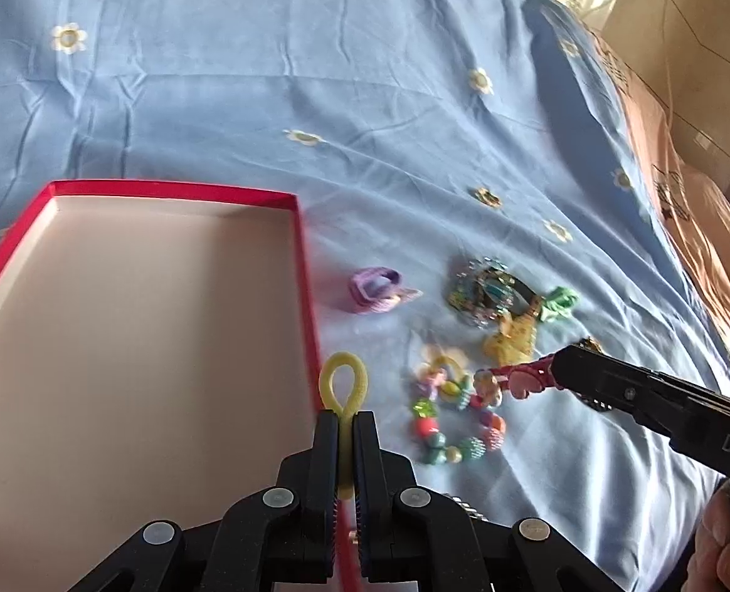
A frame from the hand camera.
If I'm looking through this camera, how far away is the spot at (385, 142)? around 44.8 cm
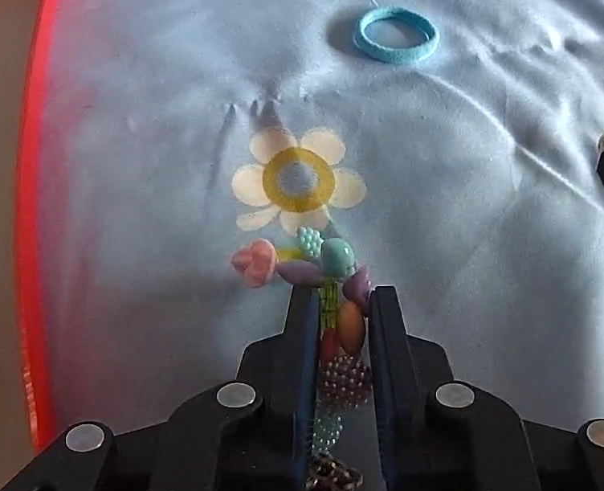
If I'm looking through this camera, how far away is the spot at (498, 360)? around 14.4 cm
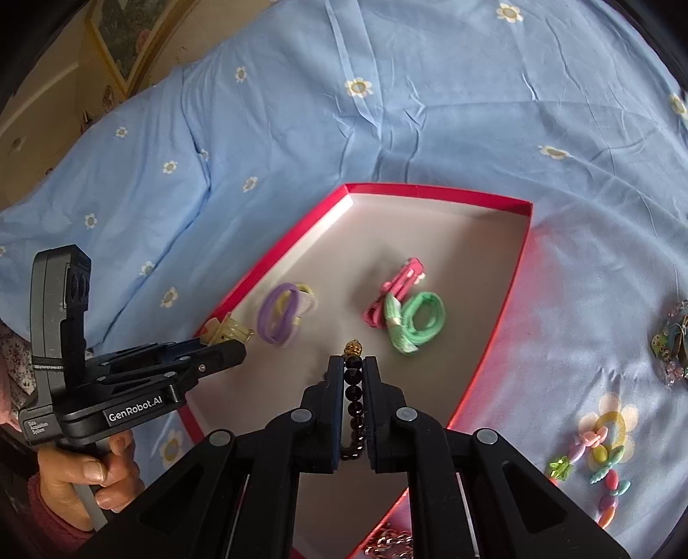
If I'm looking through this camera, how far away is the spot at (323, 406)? around 8.1 cm
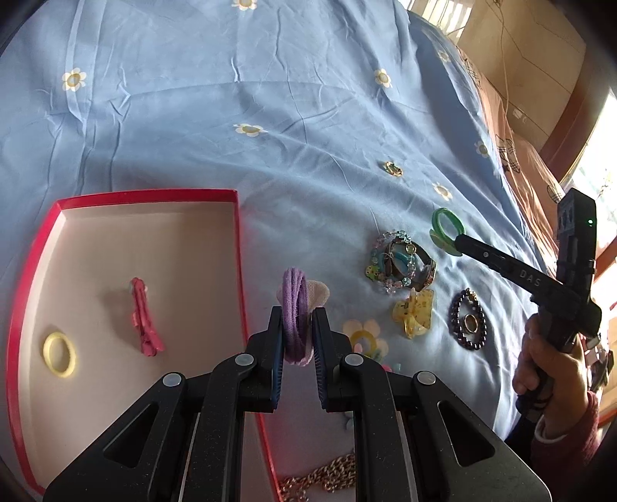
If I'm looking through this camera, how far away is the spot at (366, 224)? around 24.8 cm
